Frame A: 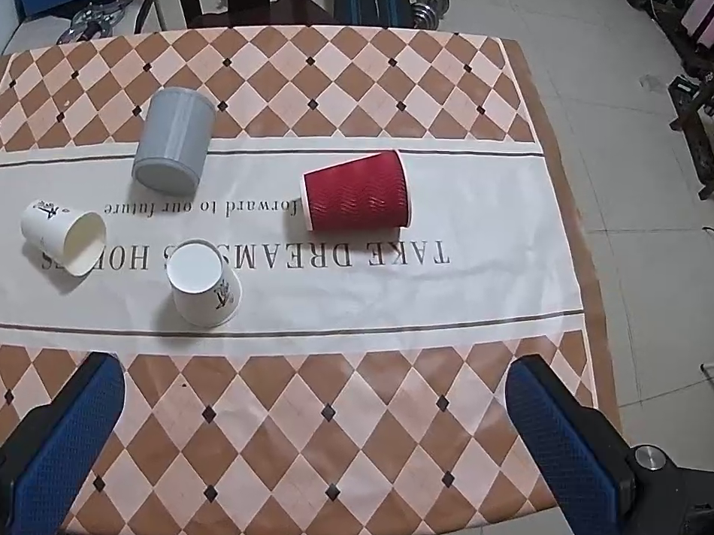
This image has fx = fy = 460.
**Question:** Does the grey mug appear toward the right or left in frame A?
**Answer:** Left.

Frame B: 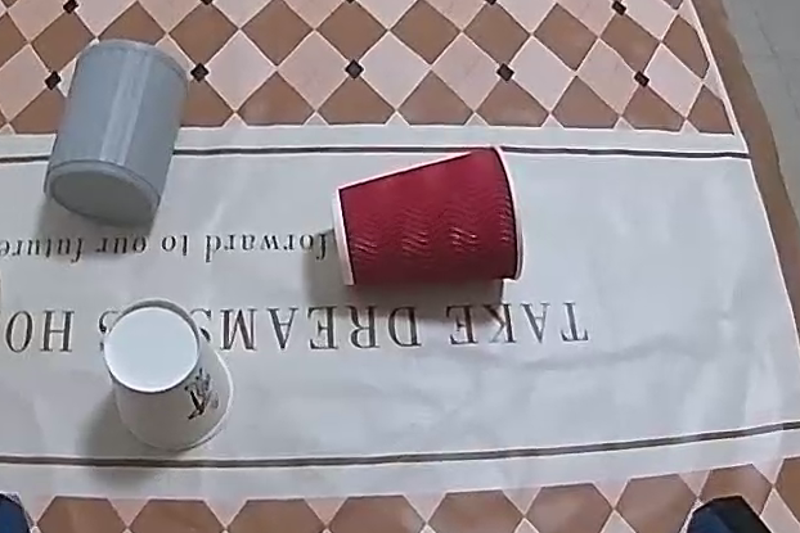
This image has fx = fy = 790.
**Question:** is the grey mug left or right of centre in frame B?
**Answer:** Left.

